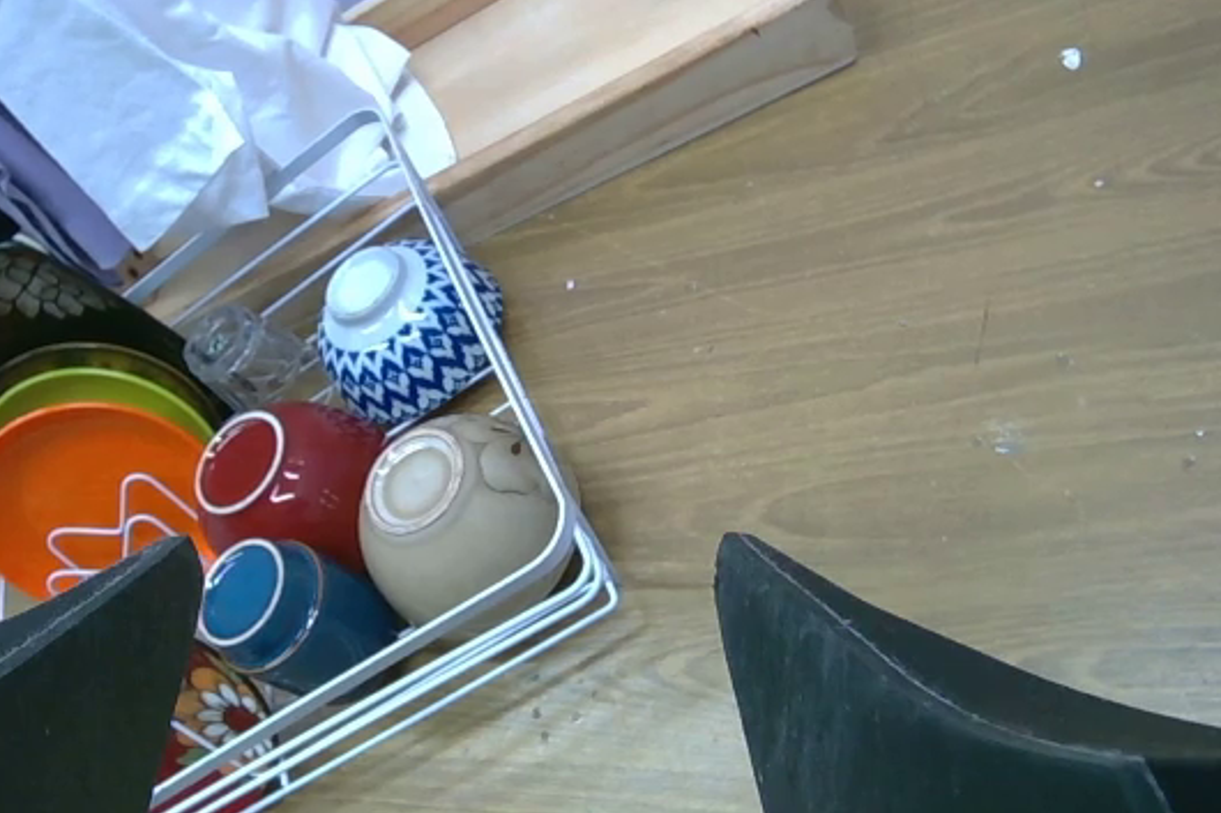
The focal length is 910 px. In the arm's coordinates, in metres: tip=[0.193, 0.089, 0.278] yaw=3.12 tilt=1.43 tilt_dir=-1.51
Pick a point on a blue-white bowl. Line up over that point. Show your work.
Blue-white bowl: at (399, 342)
Where the gripper would land: (820, 793)
Error right in the image ≈ -0.162 m
Error up in the image ≈ 0.235 m
Image right, in the arm's axes = (cos(yaw), sin(yaw)) = (cos(3.12), sin(3.12)) = (-1.000, 0.022)
Image up, in the arm's axes = (-sin(yaw), cos(yaw)) = (-0.022, -1.000)
Move = error right · image right + error up · image up = -0.162 · (-1.000, 0.022) + 0.235 · (-0.022, -1.000) = (0.157, -0.239) m
Goal = tip + move = (0.193, 0.089) + (0.157, -0.239) = (0.350, -0.150) m
Distance to move = √(0.157² + (-0.239)²) = 0.286 m
Lined up to begin with (within 0.02 m)? 0.286 ≥ 0.02, so no
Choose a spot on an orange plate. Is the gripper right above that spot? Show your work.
Orange plate: at (51, 470)
Where the gripper would land: (820, 793)
Error right in the image ≈ -0.369 m
Error up in the image ≈ 0.191 m
Image right, in the arm's axes = (cos(yaw), sin(yaw)) = (cos(3.12), sin(3.12)) = (-1.000, 0.022)
Image up, in the arm's axes = (-sin(yaw), cos(yaw)) = (-0.022, -1.000)
Move = error right · image right + error up · image up = -0.369 · (-1.000, 0.022) + 0.191 · (-0.022, -1.000) = (0.365, -0.199) m
Goal = tip + move = (0.193, 0.089) + (0.365, -0.199) = (0.558, -0.110) m
Distance to move = √(0.365² + (-0.199)²) = 0.416 m
Lined up (within 0.02 m)? 0.416 ≥ 0.02, so no
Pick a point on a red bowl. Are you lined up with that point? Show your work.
Red bowl: at (282, 475)
Where the gripper would land: (820, 793)
Error right in the image ≈ -0.213 m
Error up in the image ≈ 0.157 m
Image right, in the arm's axes = (cos(yaw), sin(yaw)) = (cos(3.12), sin(3.12)) = (-1.000, 0.022)
Image up, in the arm's axes = (-sin(yaw), cos(yaw)) = (-0.022, -1.000)
Move = error right · image right + error up · image up = -0.213 · (-1.000, 0.022) + 0.157 · (-0.022, -1.000) = (0.210, -0.162) m
Goal = tip + move = (0.193, 0.089) + (0.210, -0.162) = (0.403, -0.073) m
Distance to move = √(0.210² + (-0.162)²) = 0.265 m
Lined up (within 0.02 m)? 0.265 ≥ 0.02, so no
